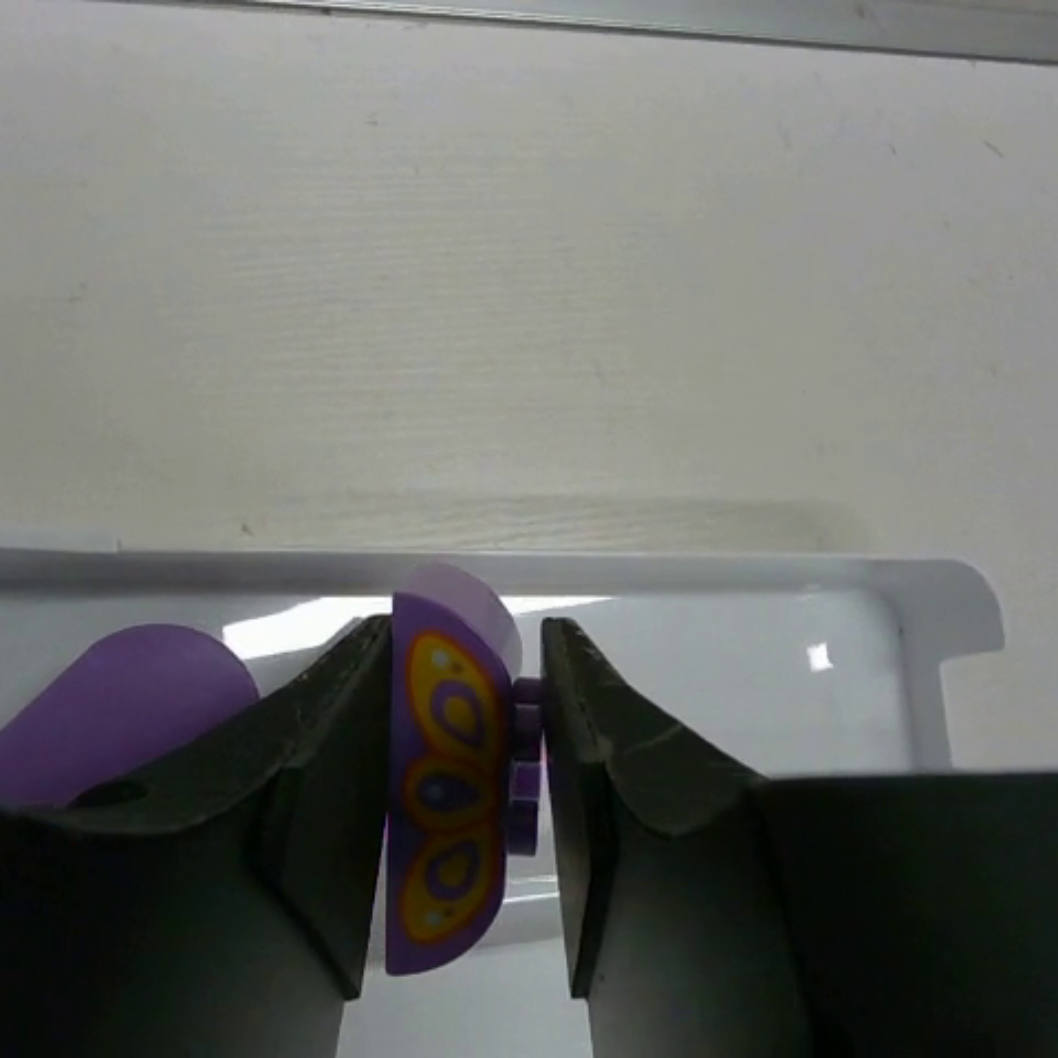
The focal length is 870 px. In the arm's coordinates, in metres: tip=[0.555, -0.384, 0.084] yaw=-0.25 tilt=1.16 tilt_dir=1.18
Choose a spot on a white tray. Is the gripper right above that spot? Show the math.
White tray: pixel (799, 662)
Going straight down, the gripper lands at: (483, 635)
Error right in the image ≈ 0.106 m
Error up in the image ≈ 0.005 m (as if seen from straight overhead; perspective puts the point's pixel below the landing spot)
Image right, in the arm's axes = (cos(yaw), sin(yaw)) = (cos(-0.25), sin(-0.25)) = (0.969, -0.247)
Image up, in the arm's axes = (-sin(yaw), cos(yaw)) = (0.247, 0.969)
Move = error right * image right + error up * image up = 0.106 * (0.969, -0.247) + 0.005 * (0.247, 0.969) = (0.104, -0.021) m
New position = tip + move = (0.555, -0.384) + (0.104, -0.021) = (0.659, -0.405) m
Distance to move = sqrt(0.104^2 + (-0.021)^2) = 0.106 m
Lined up (within 0.02 m)? 0.106 >= 0.02, so no
